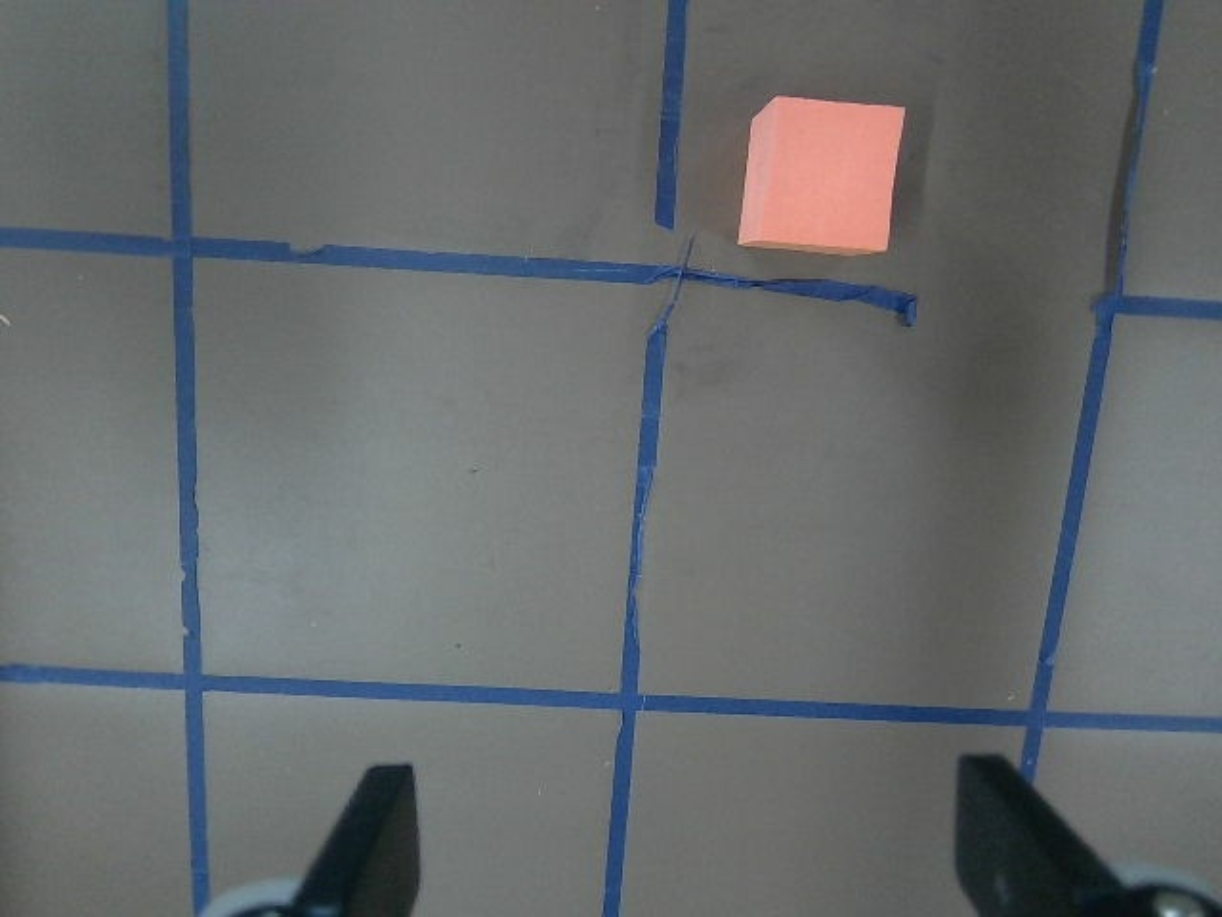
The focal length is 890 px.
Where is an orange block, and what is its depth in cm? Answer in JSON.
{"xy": [821, 157], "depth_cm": 38.8}
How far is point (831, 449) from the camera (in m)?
0.475
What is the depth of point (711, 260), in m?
0.454
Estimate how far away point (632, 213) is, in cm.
44.8
